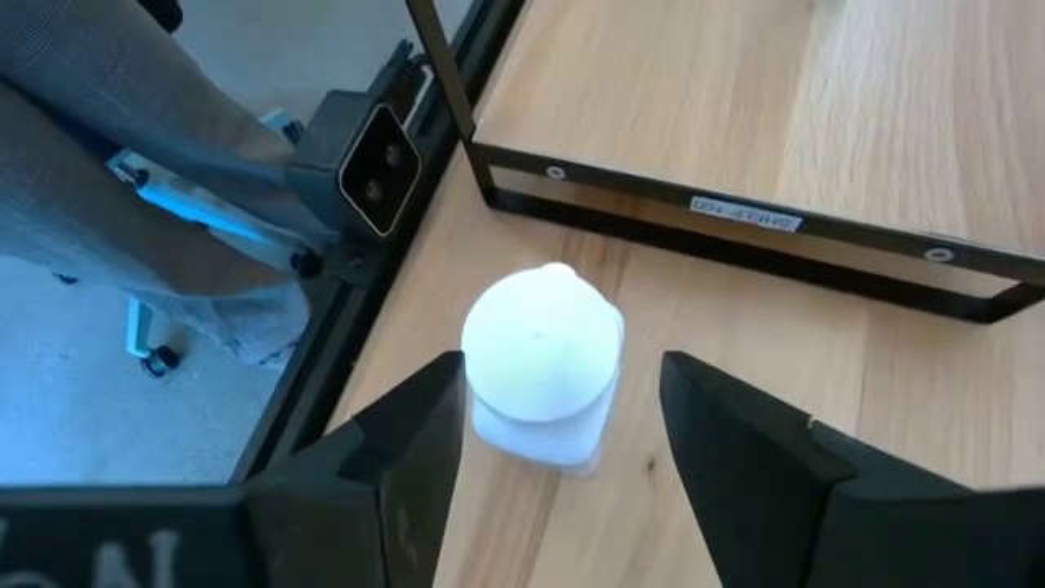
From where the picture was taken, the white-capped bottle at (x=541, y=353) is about 12.5 cm away.
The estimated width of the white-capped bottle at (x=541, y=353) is 3.9 cm.
